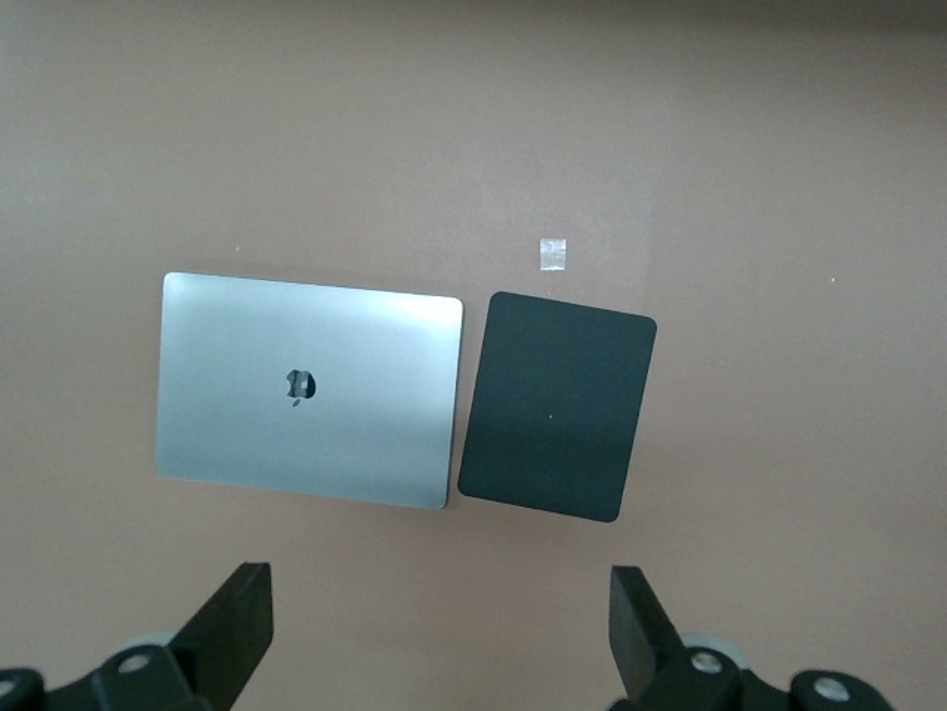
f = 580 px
**Question:** Would you mind estimating how wide the silver laptop is? Roughly is fine.
**Answer:** 21 cm

**Question:** What's the span of the silver laptop along its longest direction? Roughly is fine.
**Answer:** 30 cm

**Question:** Range to the silver laptop? Roughly is fine.
**Answer:** 57 cm

